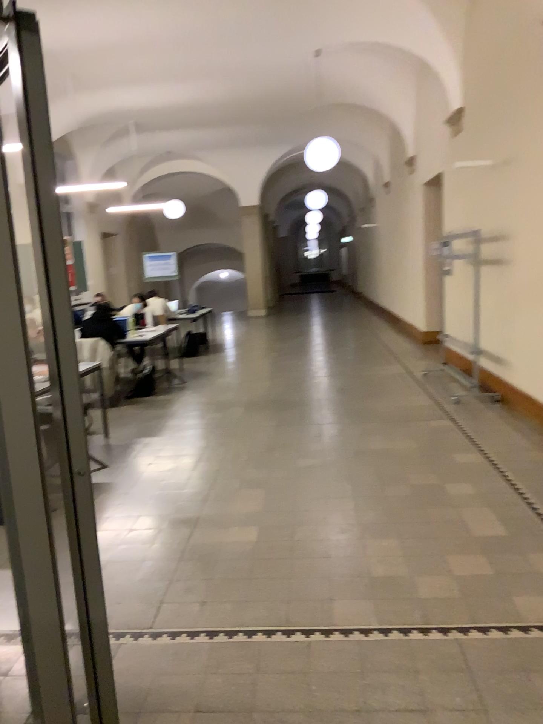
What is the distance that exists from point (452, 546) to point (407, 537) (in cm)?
25

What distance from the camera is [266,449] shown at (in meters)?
4.93

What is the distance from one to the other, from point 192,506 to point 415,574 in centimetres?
157

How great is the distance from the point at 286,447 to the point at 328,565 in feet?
6.35

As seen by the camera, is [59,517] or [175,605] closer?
[59,517]

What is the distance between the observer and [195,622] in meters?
2.62

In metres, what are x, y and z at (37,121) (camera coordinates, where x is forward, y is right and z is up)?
(1.37, -0.53, 0.53)

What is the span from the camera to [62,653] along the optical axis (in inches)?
52.6

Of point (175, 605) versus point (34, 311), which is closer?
point (34, 311)

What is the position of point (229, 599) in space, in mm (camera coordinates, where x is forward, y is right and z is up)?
(2789, -192, -1143)

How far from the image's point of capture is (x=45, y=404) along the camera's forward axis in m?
1.30

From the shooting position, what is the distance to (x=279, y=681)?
88.4 inches

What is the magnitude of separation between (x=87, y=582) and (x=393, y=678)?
1313mm

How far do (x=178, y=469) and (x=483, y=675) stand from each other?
2861 mm

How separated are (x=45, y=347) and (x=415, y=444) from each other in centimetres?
399

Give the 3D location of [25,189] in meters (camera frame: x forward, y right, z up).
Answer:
(1.35, -0.55, 0.37)

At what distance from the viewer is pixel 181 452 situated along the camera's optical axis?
4.98 metres

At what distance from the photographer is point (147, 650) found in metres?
2.45

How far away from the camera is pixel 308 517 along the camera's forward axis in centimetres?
364

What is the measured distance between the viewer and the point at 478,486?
3.97m
